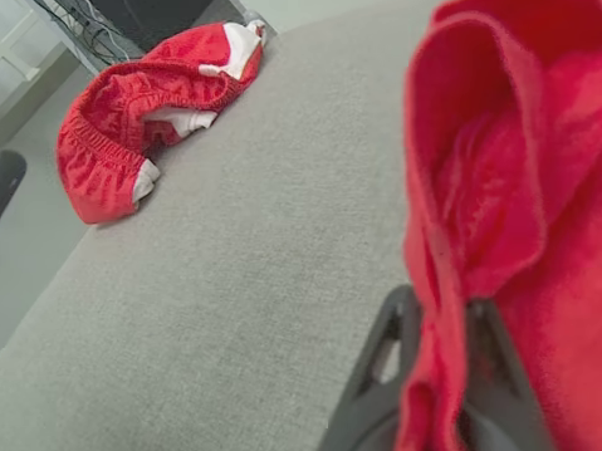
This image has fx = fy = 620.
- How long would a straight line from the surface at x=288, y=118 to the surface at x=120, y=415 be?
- roughly 22.4 cm
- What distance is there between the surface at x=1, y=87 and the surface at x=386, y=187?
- roughly 326.9 cm
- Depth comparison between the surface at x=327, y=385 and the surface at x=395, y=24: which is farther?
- the surface at x=395, y=24
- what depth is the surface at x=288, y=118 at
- roughly 45.6 cm
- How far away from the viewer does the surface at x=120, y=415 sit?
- roughly 35.8 cm
